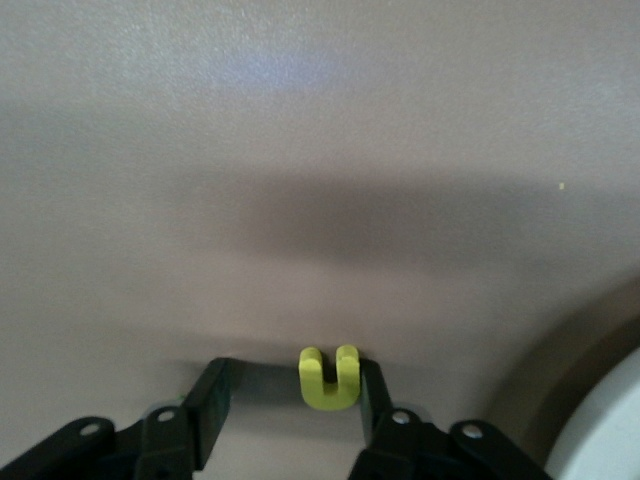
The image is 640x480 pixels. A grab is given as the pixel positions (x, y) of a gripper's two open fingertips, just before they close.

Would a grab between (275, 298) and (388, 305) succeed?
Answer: No

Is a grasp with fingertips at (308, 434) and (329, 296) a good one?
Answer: Yes

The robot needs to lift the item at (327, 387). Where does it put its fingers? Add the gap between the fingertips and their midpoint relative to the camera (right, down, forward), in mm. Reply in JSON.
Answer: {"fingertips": [[276, 370], [384, 373]], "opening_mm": 44, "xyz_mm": [3, 53, 158]}

